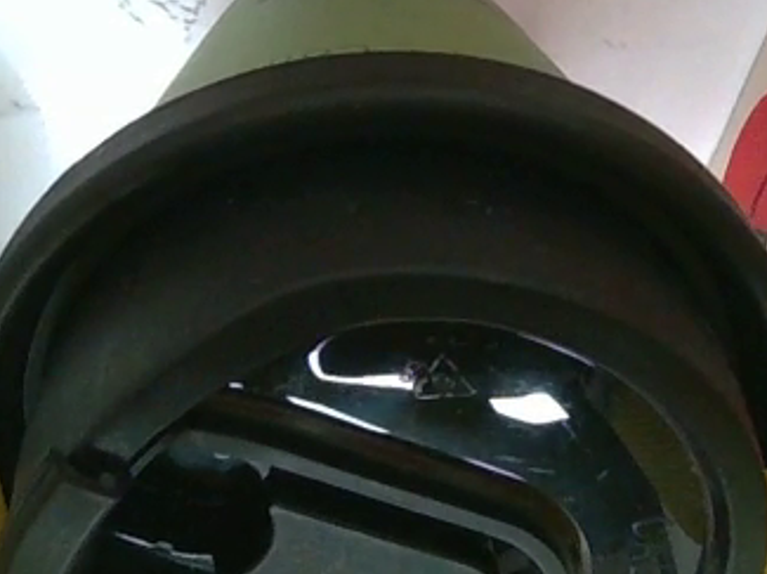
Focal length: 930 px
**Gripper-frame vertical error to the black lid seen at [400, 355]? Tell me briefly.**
Approximately 0.025 metres up.

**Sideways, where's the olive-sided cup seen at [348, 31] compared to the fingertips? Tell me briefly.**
0.004 metres to the left.

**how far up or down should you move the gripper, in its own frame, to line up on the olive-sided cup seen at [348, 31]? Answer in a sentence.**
I'd say 0.039 metres up.

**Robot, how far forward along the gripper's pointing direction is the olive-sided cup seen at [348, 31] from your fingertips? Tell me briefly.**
Still 0.034 metres.

